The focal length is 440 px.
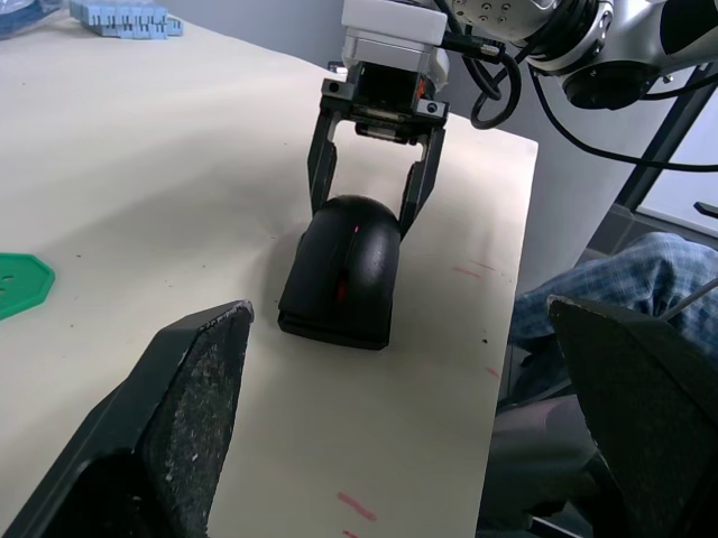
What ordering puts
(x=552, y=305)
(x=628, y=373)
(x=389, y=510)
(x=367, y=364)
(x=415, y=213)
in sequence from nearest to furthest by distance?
(x=628, y=373), (x=552, y=305), (x=389, y=510), (x=367, y=364), (x=415, y=213)

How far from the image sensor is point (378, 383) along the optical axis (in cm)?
21.4

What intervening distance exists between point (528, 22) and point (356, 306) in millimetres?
217

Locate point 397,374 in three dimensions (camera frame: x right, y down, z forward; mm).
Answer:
(20, 54, 223)

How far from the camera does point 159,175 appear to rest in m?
0.334

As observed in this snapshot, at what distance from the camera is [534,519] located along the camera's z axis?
0.419 m

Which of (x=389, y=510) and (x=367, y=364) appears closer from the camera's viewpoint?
(x=389, y=510)

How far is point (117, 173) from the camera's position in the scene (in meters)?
0.323

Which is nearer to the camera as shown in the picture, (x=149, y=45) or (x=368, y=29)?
(x=368, y=29)

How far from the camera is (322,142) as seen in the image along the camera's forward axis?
296 millimetres

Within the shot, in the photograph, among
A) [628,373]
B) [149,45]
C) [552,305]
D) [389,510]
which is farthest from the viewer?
[149,45]

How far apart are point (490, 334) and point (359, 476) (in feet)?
0.445

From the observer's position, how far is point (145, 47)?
656 mm

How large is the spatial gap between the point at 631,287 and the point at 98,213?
821mm

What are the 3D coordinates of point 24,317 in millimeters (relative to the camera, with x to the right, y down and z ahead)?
(-149, 23, 194)

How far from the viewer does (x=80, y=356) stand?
18.5 centimetres

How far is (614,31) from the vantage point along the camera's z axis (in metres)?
0.313

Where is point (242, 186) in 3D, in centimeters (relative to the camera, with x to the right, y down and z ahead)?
(-9.0, -6.3, 34.5)

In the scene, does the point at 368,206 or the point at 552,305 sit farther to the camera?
the point at 368,206

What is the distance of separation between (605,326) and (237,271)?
0.213 m

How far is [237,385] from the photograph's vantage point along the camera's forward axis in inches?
3.69

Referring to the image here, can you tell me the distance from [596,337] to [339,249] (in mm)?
178

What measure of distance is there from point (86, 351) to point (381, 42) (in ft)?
0.675
